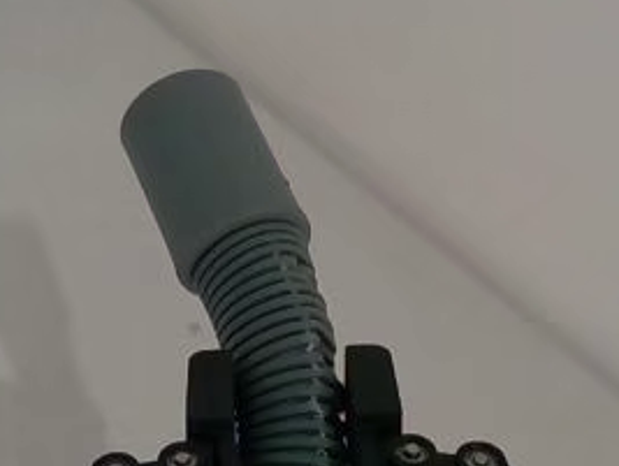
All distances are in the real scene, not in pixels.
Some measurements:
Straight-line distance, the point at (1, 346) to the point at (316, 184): 0.160 metres.
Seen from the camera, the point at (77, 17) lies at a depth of 0.384 metres.
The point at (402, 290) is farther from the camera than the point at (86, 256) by 0.063 metres.
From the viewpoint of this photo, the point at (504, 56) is 0.410 metres away.
